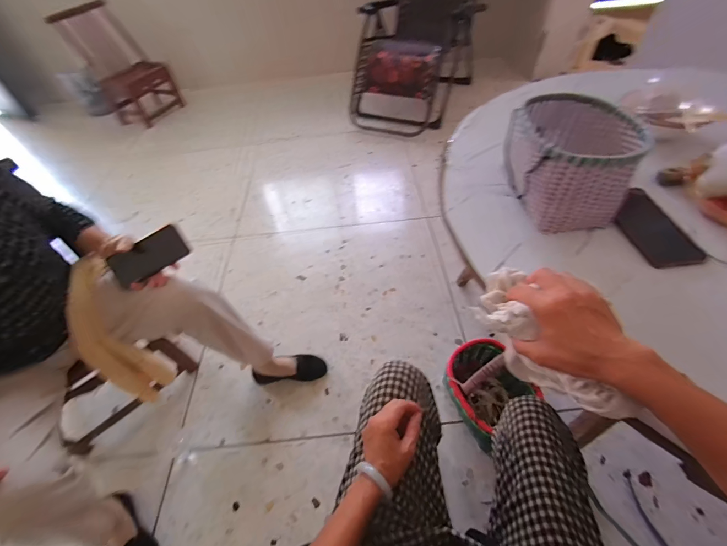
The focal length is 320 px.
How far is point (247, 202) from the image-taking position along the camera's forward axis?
1633 millimetres

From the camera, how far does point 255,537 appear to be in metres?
0.786

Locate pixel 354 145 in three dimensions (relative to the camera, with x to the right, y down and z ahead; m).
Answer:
(-0.059, -0.828, 2.099)

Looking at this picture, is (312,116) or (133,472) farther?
(312,116)

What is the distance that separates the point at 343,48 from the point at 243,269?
2.053m

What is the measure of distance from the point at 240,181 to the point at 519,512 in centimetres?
179.8

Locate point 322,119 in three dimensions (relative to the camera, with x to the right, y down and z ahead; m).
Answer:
(-0.303, -1.127, 2.372)

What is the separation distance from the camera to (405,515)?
1.475ft

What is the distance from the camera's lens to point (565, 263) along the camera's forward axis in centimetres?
53.7

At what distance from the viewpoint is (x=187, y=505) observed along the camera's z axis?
83.7cm

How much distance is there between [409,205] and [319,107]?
4.665 feet

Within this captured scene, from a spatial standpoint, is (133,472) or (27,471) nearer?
(27,471)

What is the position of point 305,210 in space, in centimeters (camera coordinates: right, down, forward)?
(-28.6, -30.8, 159.7)

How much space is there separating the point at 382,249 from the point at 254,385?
0.720 metres

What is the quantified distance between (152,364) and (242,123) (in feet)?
7.034

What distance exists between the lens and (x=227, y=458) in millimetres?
893

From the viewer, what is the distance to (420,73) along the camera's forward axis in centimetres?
180.8

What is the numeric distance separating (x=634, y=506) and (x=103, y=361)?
131.1cm

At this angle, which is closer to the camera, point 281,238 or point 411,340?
point 411,340

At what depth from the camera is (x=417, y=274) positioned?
1.275 meters

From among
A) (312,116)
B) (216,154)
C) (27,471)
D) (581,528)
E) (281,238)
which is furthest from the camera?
(312,116)

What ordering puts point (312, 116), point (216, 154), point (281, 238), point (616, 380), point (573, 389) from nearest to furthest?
1. point (616, 380)
2. point (573, 389)
3. point (281, 238)
4. point (216, 154)
5. point (312, 116)

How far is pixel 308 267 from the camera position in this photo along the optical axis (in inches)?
51.29
